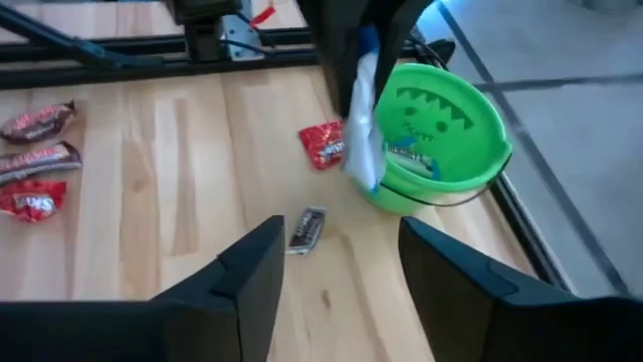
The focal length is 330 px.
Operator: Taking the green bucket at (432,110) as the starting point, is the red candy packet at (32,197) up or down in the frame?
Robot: Down
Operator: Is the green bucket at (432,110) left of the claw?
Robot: No
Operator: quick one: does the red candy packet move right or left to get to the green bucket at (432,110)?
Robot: Right
